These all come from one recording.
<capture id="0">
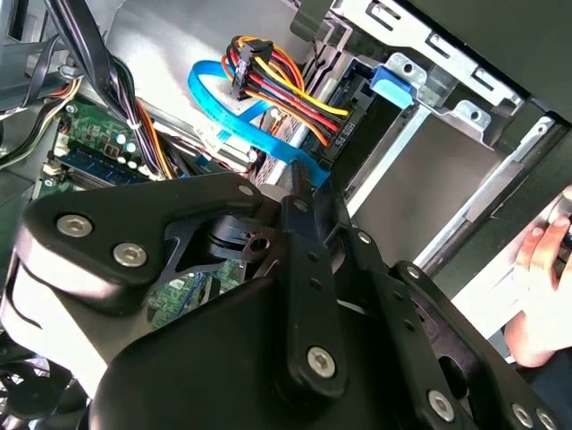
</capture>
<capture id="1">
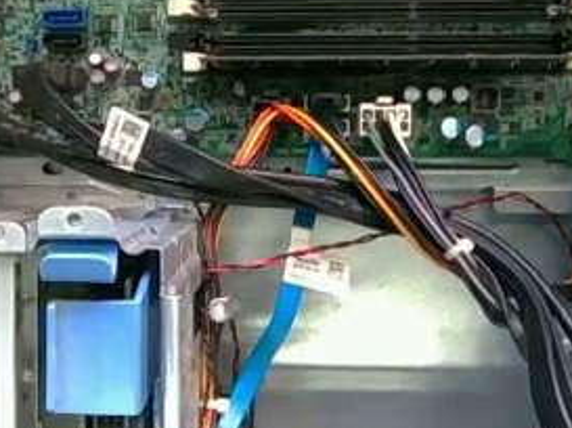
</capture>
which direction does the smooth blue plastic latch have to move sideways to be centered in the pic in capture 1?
right

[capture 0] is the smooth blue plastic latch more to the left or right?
right

